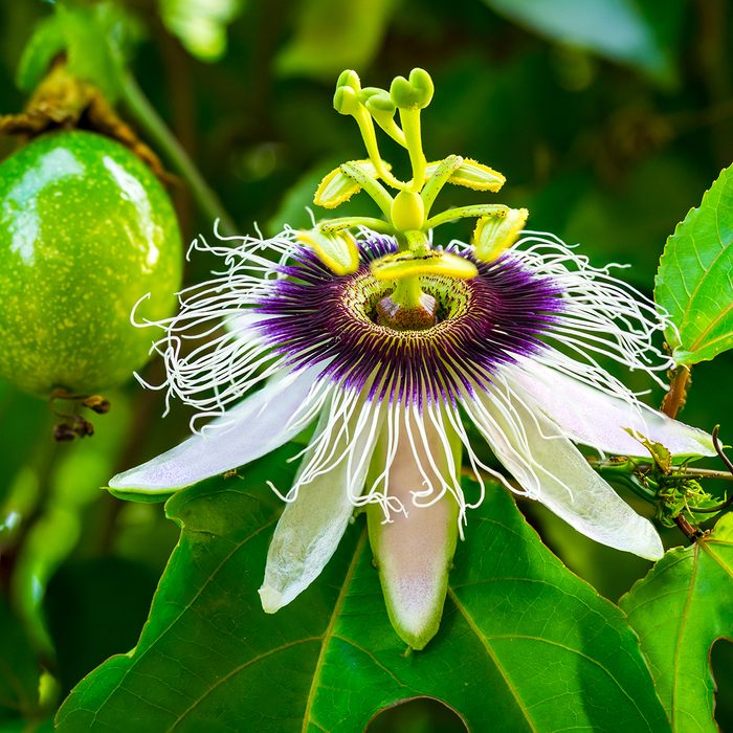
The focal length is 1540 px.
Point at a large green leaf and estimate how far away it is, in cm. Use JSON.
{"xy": [355, 646], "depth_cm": 18.0}
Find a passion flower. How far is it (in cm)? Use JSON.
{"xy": [412, 372], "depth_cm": 19.4}
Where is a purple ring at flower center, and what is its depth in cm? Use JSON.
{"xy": [407, 356], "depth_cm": 19.7}
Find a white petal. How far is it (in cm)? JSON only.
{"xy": [416, 541], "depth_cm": 18.0}
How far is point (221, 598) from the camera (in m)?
0.181
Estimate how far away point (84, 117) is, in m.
0.233
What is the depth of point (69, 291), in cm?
20.0
